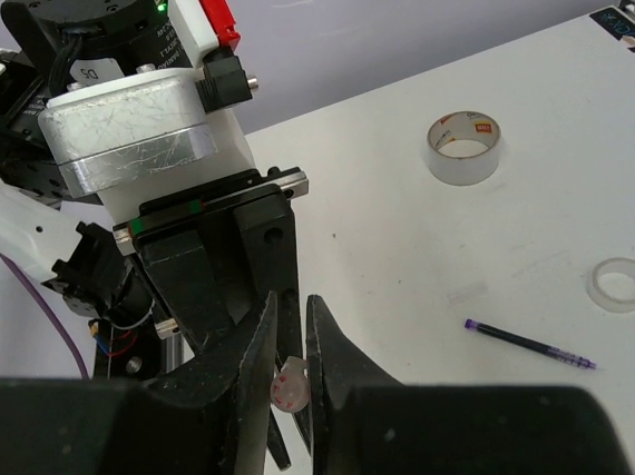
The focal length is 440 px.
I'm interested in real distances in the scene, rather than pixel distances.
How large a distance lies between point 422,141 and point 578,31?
295 mm

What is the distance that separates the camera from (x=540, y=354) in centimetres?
40.5

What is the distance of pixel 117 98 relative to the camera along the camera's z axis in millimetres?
113

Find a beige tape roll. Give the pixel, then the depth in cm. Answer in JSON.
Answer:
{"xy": [466, 146], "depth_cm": 56.7}

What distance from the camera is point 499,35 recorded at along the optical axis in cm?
70.7

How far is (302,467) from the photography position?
401 mm

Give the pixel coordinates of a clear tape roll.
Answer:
[622, 285]

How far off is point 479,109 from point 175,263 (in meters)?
0.558

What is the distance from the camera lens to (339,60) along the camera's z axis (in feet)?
2.278

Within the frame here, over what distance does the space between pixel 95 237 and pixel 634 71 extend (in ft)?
2.255

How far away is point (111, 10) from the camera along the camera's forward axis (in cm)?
16.9

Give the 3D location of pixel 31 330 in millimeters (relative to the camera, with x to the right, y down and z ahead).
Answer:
(-397, 130, 591)

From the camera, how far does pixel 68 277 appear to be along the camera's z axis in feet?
1.385

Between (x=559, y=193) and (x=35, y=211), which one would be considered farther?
(x=559, y=193)

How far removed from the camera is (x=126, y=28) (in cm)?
17.3

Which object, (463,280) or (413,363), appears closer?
(413,363)

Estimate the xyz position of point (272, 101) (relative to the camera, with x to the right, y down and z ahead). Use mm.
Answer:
(-75, -225, 731)

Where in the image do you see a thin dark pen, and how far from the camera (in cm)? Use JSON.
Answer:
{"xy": [528, 343], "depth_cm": 40.9}

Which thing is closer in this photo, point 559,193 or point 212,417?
point 212,417

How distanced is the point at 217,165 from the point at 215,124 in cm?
2.0
